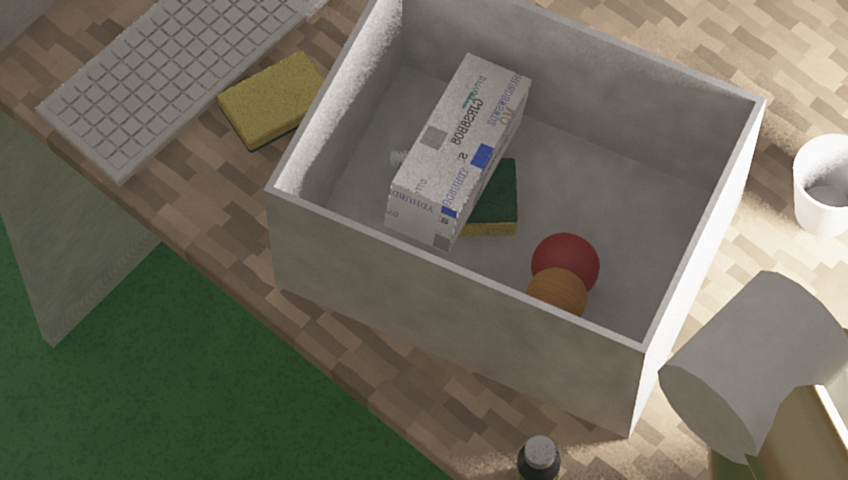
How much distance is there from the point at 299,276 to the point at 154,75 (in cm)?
30.4

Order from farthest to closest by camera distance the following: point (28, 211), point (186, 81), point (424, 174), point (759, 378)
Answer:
point (28, 211) → point (186, 81) → point (424, 174) → point (759, 378)

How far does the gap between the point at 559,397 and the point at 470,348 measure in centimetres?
10.3

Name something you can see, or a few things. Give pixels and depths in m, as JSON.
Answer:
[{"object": "sponge", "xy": [271, 101], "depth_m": 2.716}, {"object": "box", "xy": [456, 153], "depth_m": 2.553}]

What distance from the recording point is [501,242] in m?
2.670

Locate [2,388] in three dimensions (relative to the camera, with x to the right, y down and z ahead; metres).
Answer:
(-0.559, 0.197, 3.382)

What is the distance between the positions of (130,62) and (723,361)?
96.8 centimetres

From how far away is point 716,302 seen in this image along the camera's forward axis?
8.673ft

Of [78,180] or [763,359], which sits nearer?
[763,359]

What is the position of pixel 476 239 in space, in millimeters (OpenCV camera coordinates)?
(55, -1, 2671)

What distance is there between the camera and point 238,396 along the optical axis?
3.377 meters

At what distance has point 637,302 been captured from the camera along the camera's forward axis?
2640 millimetres

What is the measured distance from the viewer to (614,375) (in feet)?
8.058

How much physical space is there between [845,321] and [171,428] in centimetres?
106.8

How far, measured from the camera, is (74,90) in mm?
2731

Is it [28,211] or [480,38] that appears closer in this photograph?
[480,38]

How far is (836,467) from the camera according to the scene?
6.558 feet

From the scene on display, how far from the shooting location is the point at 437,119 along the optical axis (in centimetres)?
257.6
